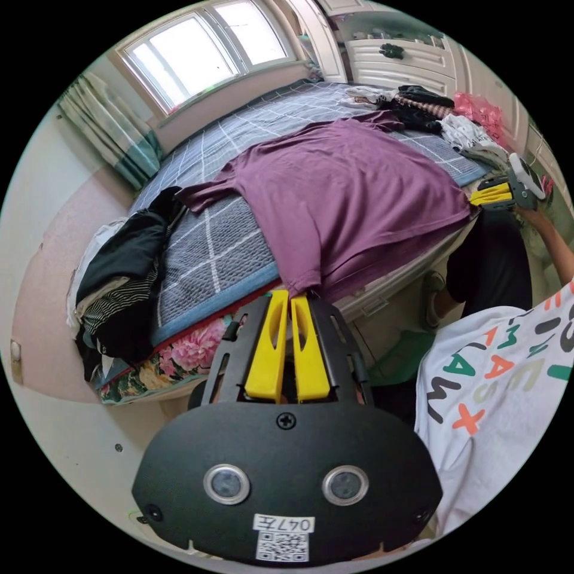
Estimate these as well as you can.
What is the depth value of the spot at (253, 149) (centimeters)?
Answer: It's 48.3 cm away.
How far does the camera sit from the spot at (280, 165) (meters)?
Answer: 0.421 m.
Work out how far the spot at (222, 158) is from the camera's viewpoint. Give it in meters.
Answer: Its depth is about 0.586 m.
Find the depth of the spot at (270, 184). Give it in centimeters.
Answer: Maybe 38.9 cm.
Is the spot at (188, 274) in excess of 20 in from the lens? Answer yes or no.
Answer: no
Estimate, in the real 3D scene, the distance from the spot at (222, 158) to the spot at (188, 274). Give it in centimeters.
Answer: I'd say 62.0 cm.
